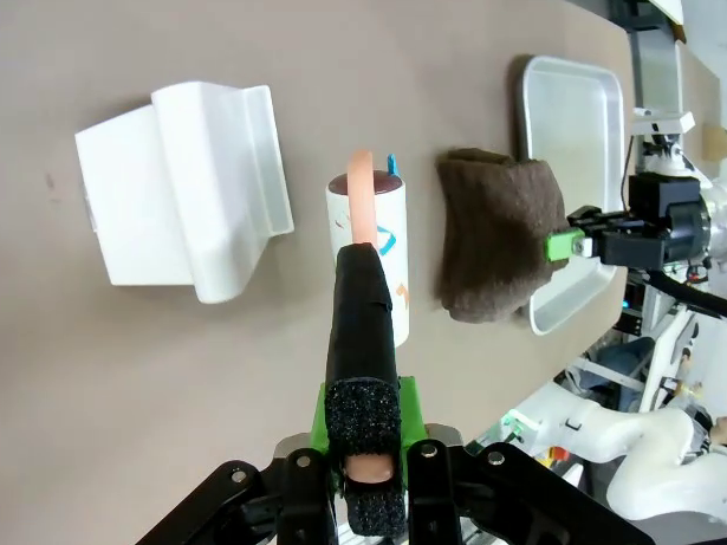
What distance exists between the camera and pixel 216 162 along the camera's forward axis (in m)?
0.20

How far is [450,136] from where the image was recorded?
40.6cm

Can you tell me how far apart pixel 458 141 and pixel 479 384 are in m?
0.31

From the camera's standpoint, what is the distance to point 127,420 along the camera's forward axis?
0.904 feet

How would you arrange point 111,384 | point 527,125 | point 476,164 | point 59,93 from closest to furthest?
point 59,93 < point 111,384 < point 476,164 < point 527,125

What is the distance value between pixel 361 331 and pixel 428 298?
0.32 m

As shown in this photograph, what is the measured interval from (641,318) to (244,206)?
2.04 m

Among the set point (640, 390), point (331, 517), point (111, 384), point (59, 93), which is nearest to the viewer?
point (331, 517)

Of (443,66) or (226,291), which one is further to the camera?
(443,66)

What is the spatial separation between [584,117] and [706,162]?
1883 mm

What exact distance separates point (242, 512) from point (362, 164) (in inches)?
5.86

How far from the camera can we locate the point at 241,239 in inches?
8.97

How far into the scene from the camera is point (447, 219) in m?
0.43

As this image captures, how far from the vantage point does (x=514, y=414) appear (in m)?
0.84

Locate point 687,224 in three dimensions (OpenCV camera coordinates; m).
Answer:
(0.296, -0.049, 0.312)

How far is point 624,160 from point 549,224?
17.93 inches

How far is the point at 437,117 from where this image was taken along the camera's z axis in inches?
15.41

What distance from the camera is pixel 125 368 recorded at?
270mm

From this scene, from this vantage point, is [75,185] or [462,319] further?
[462,319]

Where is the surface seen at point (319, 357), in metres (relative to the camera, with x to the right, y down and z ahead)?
(-0.039, 0.075, 0.370)

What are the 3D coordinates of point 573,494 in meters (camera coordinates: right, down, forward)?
(0.049, 0.051, 0.082)

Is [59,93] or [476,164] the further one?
[476,164]

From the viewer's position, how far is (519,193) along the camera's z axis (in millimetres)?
335
